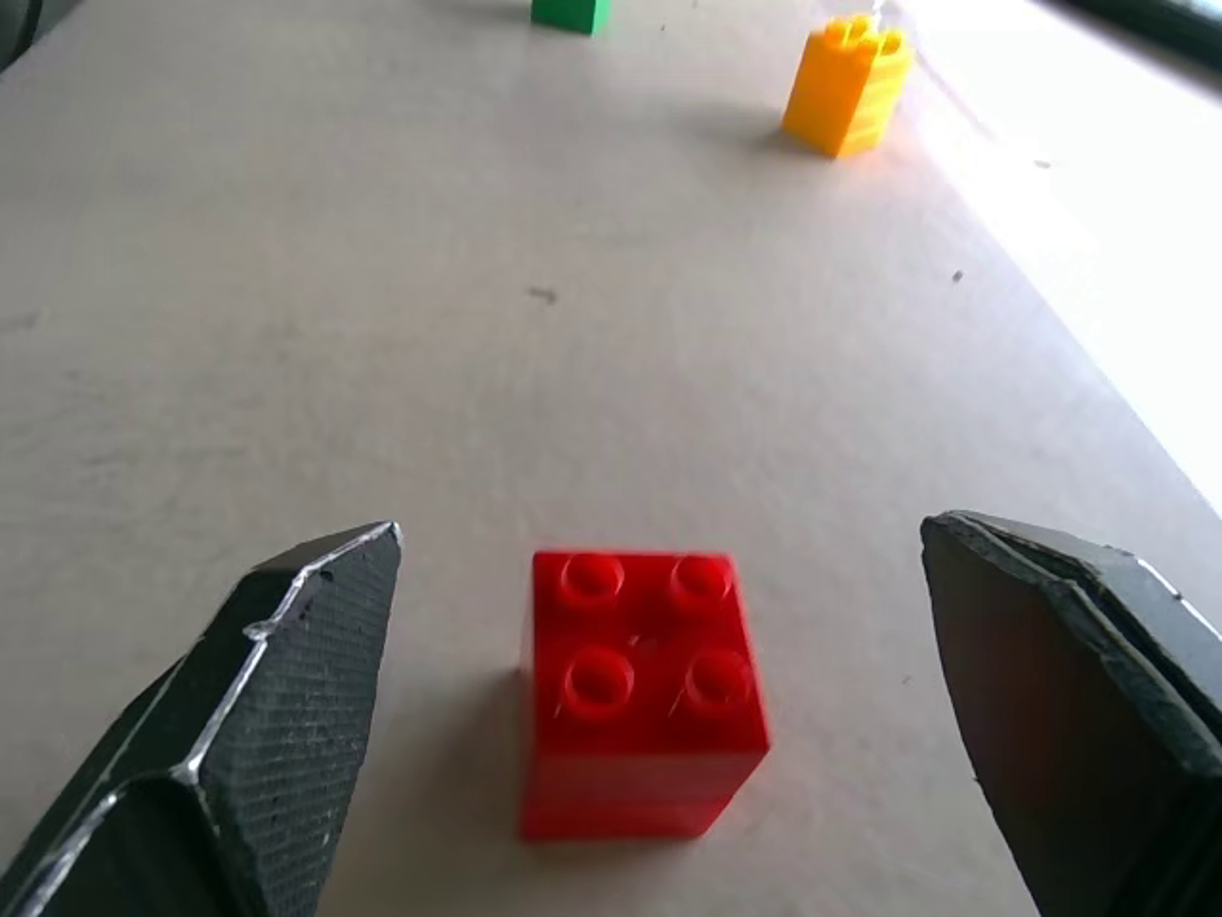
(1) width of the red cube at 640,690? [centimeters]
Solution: Just about 3.1 cm.
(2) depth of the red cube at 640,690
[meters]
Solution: It's 0.098 m away.
